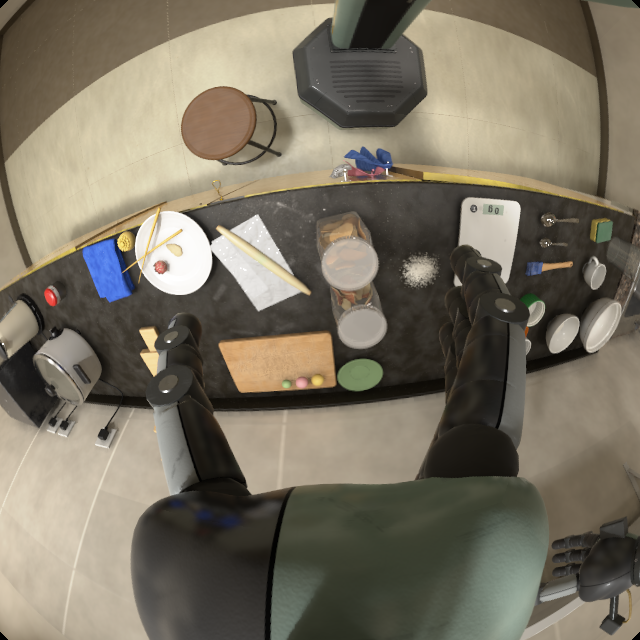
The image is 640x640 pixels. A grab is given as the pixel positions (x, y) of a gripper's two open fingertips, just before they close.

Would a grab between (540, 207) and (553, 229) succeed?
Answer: Yes

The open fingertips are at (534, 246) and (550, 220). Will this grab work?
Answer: No

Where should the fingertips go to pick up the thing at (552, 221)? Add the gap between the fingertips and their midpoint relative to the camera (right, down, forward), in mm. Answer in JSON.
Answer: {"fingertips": [[539, 232], [554, 205]], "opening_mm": 88, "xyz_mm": [584, -260, 483]}

